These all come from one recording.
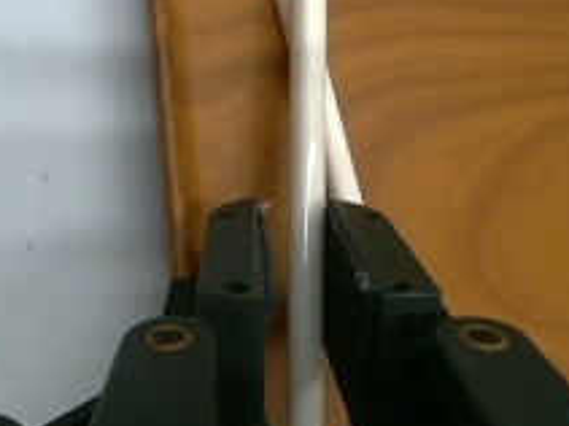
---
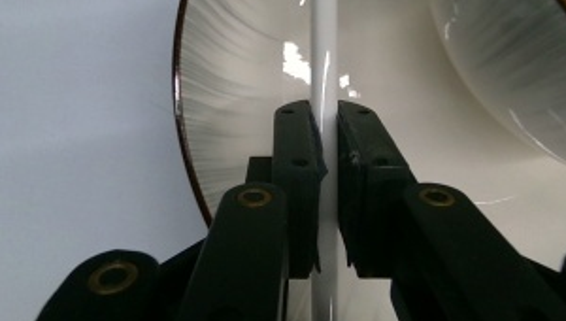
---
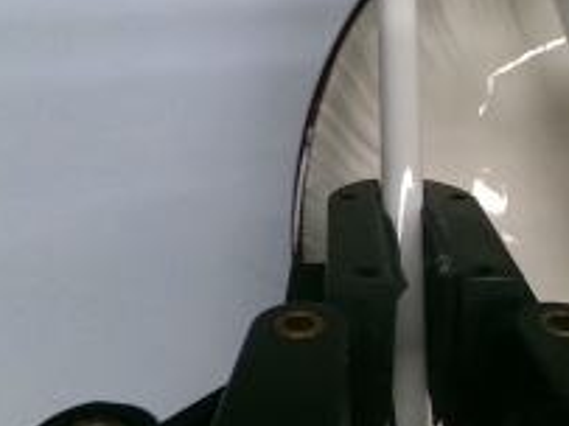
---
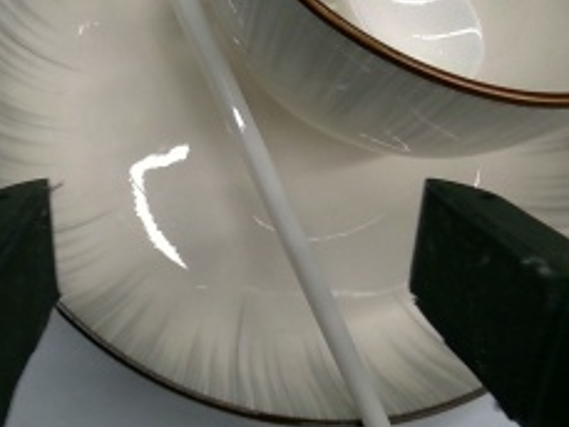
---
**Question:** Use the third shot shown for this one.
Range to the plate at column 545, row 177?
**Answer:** 130 mm

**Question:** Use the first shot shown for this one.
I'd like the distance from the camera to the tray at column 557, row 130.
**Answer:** 157 mm

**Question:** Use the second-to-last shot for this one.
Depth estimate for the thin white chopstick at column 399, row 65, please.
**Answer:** 102 mm

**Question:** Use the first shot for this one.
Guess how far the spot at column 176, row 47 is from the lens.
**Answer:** 118 mm

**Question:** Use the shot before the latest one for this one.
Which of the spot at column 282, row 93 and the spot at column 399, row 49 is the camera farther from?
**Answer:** The spot at column 282, row 93

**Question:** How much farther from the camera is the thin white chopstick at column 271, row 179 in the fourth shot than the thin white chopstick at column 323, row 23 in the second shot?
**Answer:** 47 mm

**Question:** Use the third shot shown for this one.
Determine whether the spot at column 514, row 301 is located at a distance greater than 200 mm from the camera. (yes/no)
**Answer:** No

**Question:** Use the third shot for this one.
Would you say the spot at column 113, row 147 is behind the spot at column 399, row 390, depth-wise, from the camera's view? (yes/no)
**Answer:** Yes

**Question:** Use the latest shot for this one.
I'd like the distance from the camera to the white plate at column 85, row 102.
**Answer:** 149 mm

